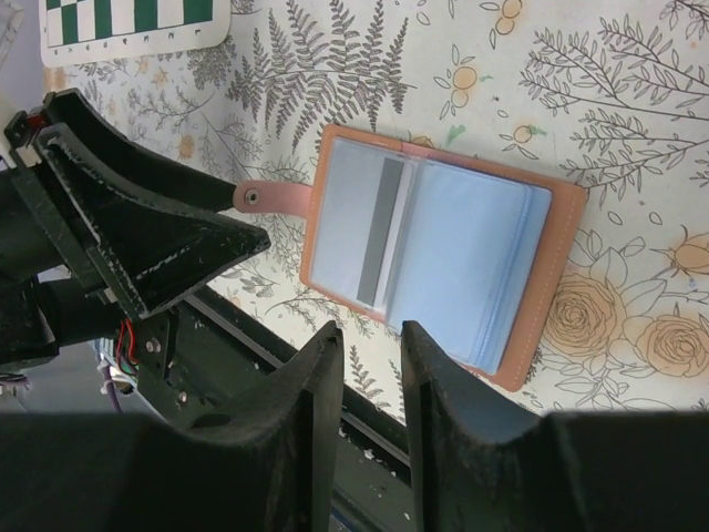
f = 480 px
Please tell me the depth of the spot at x=229, y=29 as seen from the camera. Write numbers in words.
thirty-four centimetres
Distance of the spot at x=206, y=186 from the lens? Write numbers in words.
thirty-four centimetres
Which of the spot at x=229, y=340 and the spot at x=574, y=276 is the camera farther from?
the spot at x=229, y=340
